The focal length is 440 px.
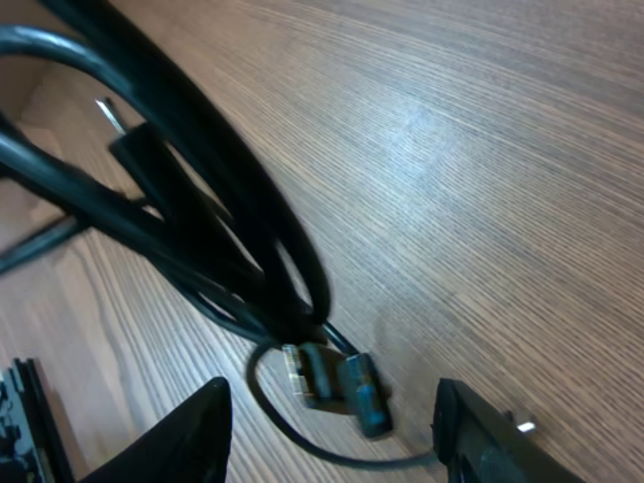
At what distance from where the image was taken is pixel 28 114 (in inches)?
26.93

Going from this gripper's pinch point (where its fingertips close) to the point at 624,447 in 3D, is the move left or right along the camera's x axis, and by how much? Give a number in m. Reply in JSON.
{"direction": "right", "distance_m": 0.143}

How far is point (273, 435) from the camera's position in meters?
0.309

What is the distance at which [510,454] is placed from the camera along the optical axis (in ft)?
0.201

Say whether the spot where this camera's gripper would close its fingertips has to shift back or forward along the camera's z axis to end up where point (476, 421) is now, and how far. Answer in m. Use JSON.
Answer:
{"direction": "back", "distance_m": 0.024}

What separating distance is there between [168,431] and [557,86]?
0.286m

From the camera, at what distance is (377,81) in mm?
337

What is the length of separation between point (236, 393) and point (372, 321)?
126 mm

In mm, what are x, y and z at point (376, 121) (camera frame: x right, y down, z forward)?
(42, -91, 329)

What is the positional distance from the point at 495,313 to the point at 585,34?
18.1 centimetres

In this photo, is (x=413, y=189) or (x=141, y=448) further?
(x=413, y=189)

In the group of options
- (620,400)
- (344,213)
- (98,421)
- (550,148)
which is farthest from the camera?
(98,421)

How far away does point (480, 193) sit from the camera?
0.271 metres

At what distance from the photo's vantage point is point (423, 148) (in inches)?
11.85

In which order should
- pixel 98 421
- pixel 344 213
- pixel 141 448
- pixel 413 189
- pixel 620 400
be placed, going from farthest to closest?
pixel 98 421
pixel 344 213
pixel 413 189
pixel 620 400
pixel 141 448

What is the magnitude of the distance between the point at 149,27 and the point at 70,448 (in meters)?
0.486

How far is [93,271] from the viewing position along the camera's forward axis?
1.579ft

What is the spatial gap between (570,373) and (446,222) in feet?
0.367

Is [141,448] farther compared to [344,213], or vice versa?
[344,213]

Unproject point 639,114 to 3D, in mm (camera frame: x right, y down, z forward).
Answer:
(177, -71, 233)

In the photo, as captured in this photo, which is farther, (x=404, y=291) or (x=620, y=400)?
(x=404, y=291)

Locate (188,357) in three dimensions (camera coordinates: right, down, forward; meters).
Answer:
(-0.113, 0.098, 0.373)

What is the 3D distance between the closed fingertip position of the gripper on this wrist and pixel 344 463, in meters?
0.211

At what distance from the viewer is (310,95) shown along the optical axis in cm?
37.2

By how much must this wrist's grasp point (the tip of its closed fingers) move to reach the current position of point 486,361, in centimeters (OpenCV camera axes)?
(9.1, 3.4, 15.1)

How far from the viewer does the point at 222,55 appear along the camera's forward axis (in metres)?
0.454

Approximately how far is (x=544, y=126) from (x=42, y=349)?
0.546 meters
